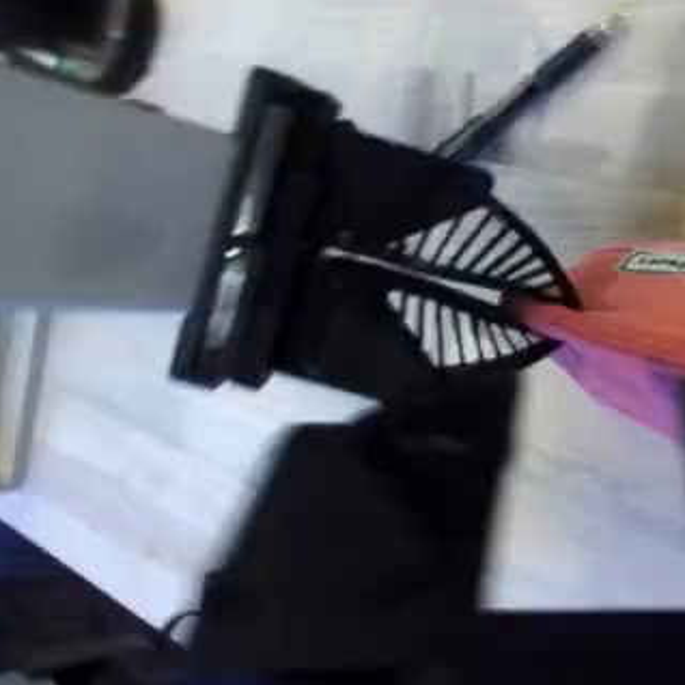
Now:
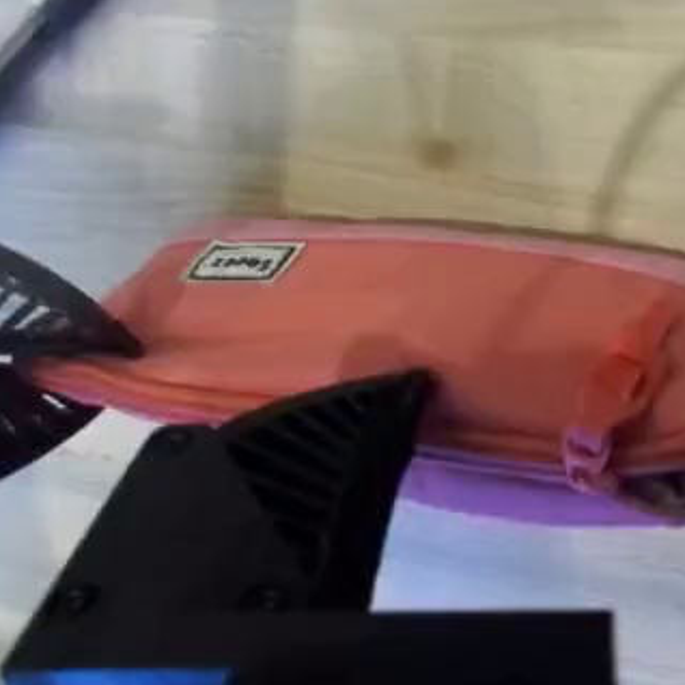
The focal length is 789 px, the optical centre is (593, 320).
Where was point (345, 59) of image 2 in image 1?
out of view
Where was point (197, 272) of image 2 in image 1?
[626, 266]
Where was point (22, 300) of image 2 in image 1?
[528, 252]
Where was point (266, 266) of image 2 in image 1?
[683, 266]
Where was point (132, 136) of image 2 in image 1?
[574, 173]
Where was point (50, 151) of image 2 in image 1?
[509, 181]
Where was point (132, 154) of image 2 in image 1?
[571, 186]
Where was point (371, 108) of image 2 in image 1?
out of view
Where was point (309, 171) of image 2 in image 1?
out of view
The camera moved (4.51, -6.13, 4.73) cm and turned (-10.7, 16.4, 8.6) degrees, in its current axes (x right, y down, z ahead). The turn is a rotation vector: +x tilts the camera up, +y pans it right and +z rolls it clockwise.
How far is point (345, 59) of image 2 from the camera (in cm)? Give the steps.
Same point in image 1: out of view, so can't triangulate
Depth ≈ 28.0 cm
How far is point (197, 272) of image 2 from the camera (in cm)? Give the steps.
Same point in image 1: (626, 266)
Lens distortion: small
With the camera's turn undone = (626, 266) rotated by (10.7, -16.4, -8.6) degrees = (373, 123)
Shift in x = 373 - 197 = 176 px
Pixels from centre = 373 - 593 = -220 px
Depth = (focal length · move right - pixels from centre · move ahead) / shift = (789 · 4.51 - (-220) · 4.73) / 176 = (3558.39 - (-1040.6)) / 176 = 4598.99 / 176 = 26.1 cm
